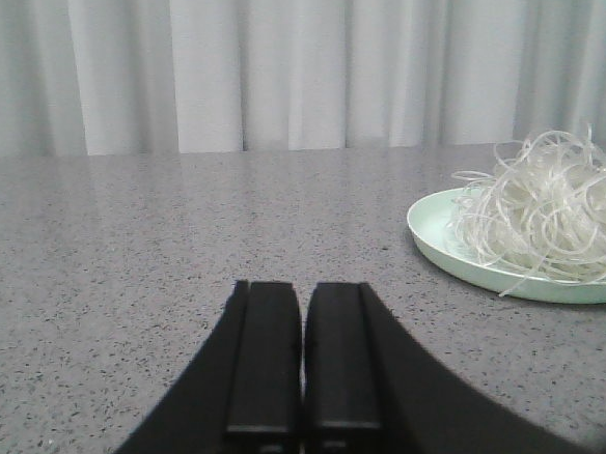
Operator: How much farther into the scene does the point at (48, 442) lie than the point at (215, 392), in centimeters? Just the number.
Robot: 14.5
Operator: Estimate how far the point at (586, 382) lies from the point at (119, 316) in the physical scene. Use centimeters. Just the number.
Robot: 25.6
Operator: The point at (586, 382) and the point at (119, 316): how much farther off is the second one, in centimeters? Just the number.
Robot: 6.6
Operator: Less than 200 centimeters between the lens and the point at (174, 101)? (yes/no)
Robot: yes
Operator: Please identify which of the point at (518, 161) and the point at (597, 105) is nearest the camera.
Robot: point at (518, 161)
